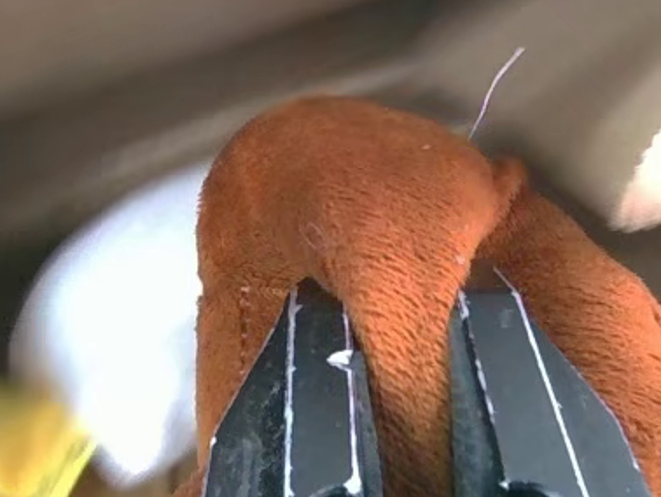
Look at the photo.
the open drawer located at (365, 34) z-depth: No open drawer in this image.
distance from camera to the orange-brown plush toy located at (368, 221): 8.7 cm.
